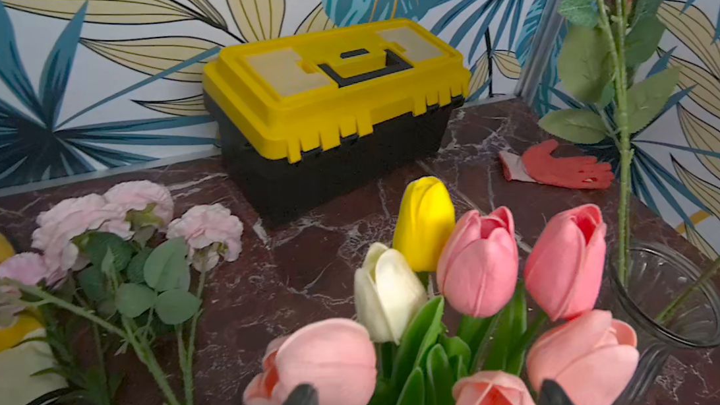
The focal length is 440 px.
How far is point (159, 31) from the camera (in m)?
0.568
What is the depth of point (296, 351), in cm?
15.1
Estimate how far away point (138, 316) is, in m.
0.418
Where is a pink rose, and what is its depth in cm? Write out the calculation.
Location: (208, 226)
Endpoints: (188, 210), (232, 260)
Apparent size = √((232 − 188)² + (260 − 210)²) = 67 px
True size ≈ 7.4 cm
Depth = focal length × true size ÷ apparent size = 440 × 7.4 ÷ 67 = 48.6 cm
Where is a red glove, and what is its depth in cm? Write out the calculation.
Location: (564, 171)
Endpoints: (526, 152), (607, 188)
Apparent size = √((607 − 526)² + (188 − 152)²) = 89 px
True size ≈ 15.9 cm
Depth = focal length × true size ÷ apparent size = 440 × 15.9 ÷ 89 = 78.6 cm
